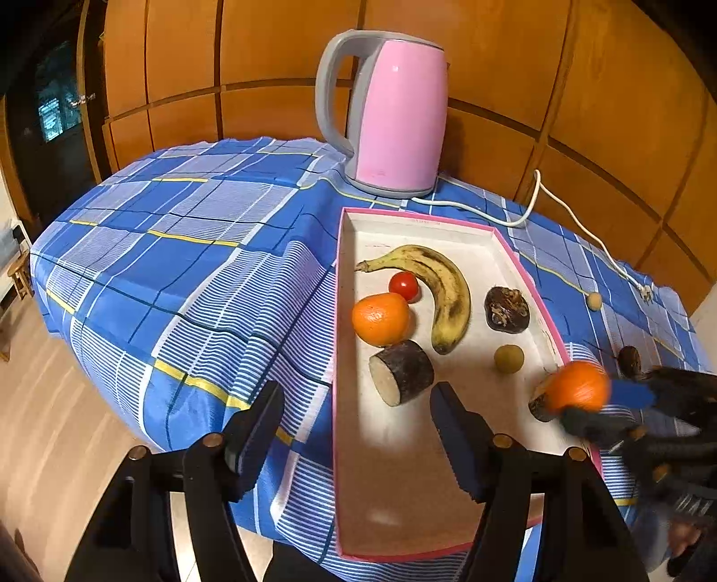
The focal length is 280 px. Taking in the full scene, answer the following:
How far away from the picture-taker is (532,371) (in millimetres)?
198

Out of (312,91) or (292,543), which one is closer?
(292,543)

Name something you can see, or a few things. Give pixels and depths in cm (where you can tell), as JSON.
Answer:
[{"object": "banana", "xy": [448, 286], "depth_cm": 21.8}, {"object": "pink kettle", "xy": [395, 112], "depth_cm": 27.7}, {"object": "tomato", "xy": [403, 285], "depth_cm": 22.1}, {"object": "dark wrinkled fruit", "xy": [507, 308], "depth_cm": 21.2}, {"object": "small tan ball", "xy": [594, 301]}, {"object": "small yellow-green fruit", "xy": [508, 358], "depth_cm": 18.5}]

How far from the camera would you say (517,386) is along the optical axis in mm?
189

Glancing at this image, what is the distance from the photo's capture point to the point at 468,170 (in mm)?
466

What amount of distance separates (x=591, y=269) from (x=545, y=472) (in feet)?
1.53

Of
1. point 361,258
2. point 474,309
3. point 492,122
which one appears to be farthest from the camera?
point 492,122

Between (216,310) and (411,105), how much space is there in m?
0.33

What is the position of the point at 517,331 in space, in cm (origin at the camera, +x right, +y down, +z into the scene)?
(14.4, 1.7, 21.6)

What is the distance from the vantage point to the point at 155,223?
30.2cm

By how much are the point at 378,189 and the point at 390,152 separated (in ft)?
0.19

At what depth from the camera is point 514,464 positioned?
6.1cm

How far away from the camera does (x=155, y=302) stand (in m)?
0.21

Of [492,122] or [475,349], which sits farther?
[492,122]

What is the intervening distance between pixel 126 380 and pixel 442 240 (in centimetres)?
35.1

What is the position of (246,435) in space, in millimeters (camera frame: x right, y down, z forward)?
(-35, 39, 76)

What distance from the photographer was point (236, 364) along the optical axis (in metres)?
0.18

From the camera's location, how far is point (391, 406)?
172 mm
